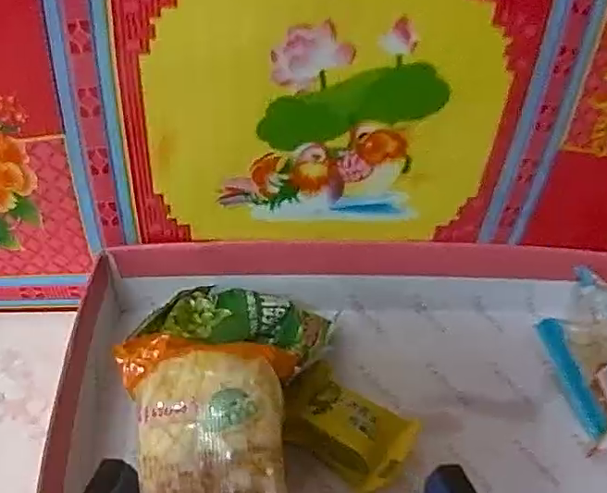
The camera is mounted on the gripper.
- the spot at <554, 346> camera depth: 0.194m
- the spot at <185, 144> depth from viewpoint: 0.176m
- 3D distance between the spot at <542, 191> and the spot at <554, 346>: 0.058m
